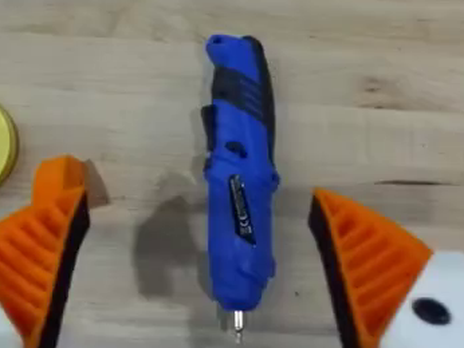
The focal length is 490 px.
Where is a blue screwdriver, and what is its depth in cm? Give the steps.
Pixel: (239, 119)
Edges: (235, 38), (248, 311)
Apparent span = sqrt((248 - 235)^2 + (311 - 38)^2) = 273 px
True span: about 20.0 cm
Distance = focal length * true span / apparent span = 490 * 20.0 / 273 = 35.9 cm
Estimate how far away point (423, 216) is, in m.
0.39
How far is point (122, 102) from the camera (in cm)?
39.9
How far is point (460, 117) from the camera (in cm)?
39.6
